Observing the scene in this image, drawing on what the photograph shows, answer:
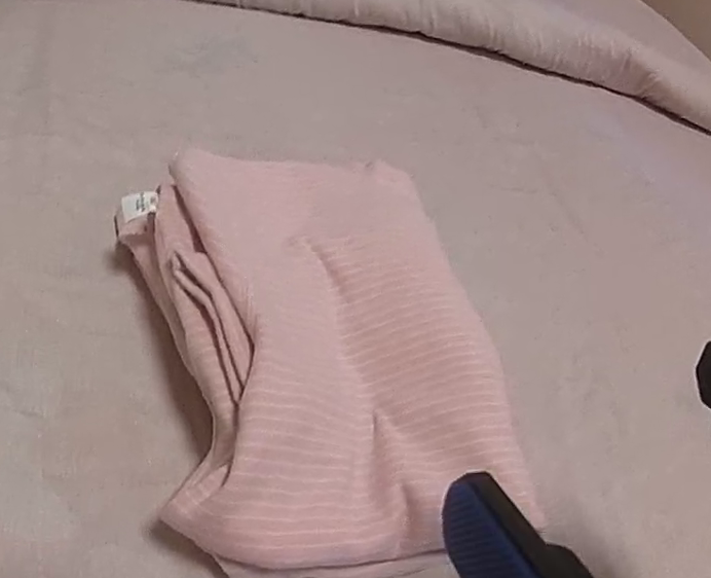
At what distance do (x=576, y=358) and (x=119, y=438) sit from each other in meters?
0.275

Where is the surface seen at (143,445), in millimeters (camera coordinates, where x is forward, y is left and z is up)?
(247, 87, -66)

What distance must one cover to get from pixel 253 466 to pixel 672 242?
0.470 m

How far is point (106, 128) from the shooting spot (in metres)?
0.381

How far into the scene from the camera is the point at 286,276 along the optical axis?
28.4 cm

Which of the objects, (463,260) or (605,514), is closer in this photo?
(605,514)

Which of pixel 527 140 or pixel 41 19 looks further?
pixel 527 140

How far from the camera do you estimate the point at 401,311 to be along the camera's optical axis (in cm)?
28.7

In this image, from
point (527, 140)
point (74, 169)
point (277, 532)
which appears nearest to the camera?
point (277, 532)

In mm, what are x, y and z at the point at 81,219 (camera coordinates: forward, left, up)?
(319, 148, 39)

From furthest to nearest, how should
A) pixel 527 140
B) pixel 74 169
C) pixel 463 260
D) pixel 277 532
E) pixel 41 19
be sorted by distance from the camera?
pixel 527 140 → pixel 41 19 → pixel 463 260 → pixel 74 169 → pixel 277 532

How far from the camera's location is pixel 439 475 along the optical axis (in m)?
0.250

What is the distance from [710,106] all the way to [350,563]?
32.32 inches

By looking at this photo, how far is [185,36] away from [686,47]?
2.566ft

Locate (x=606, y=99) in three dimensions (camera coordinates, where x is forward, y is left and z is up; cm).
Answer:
(71.1, -32.1, 22.6)

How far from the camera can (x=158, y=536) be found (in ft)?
0.734

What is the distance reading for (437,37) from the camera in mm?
637

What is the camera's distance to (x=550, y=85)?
2.204 ft

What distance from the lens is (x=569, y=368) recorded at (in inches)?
14.54

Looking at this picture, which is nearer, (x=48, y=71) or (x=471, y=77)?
(x=48, y=71)

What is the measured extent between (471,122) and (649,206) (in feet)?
0.642

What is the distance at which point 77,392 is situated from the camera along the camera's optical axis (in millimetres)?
251

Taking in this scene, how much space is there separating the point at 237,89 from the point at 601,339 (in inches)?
12.54
